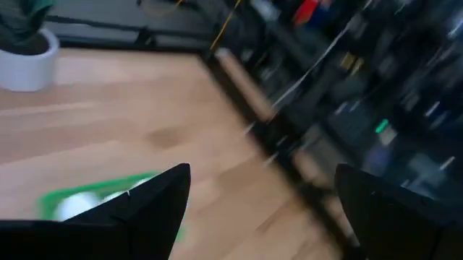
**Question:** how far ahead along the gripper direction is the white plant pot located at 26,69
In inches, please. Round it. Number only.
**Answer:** 11

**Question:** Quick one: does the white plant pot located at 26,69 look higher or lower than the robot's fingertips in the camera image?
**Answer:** higher

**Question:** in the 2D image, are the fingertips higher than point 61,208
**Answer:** yes

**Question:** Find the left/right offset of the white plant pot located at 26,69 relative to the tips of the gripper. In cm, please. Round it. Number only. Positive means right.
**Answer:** -33

